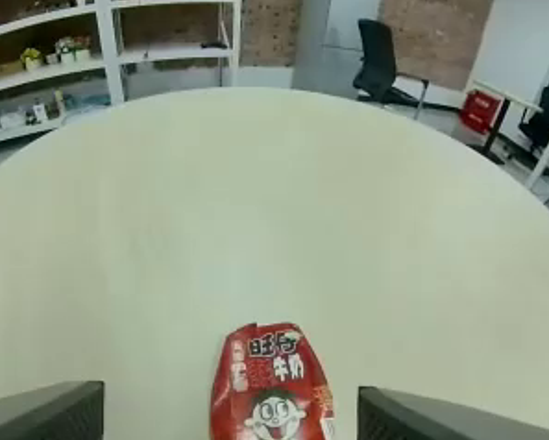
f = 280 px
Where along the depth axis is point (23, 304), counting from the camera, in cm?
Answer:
Approximately 18 cm
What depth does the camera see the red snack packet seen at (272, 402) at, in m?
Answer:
Approximately 0.15 m
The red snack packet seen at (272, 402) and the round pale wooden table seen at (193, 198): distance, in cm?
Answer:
Approximately 24 cm
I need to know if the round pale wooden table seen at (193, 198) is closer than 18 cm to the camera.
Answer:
No
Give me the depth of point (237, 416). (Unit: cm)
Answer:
Approximately 14 cm
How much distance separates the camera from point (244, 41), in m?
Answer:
Approximately 2.64 m
